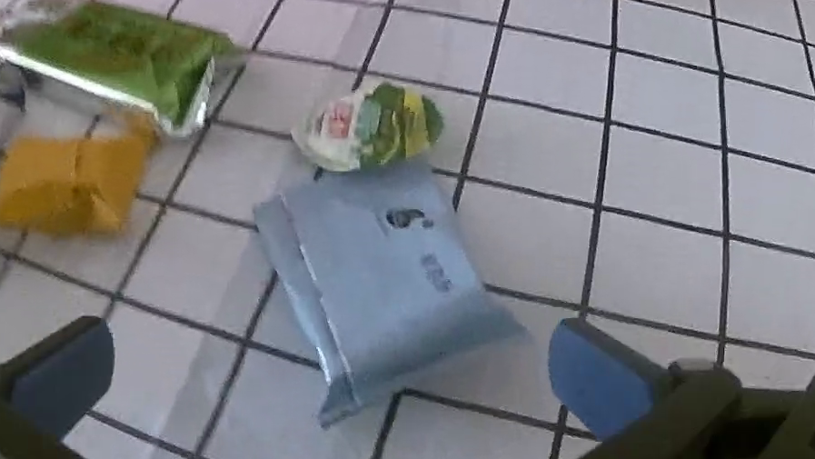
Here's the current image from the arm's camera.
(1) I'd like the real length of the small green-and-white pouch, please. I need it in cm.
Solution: 5.0 centimetres
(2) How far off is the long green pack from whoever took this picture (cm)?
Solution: 24.7 centimetres
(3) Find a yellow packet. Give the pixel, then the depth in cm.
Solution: (67, 178), 20.9 centimetres
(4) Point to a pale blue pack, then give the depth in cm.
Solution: (394, 274), 18.2 centimetres
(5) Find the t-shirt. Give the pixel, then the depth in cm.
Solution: I can't see the t-shirt here.
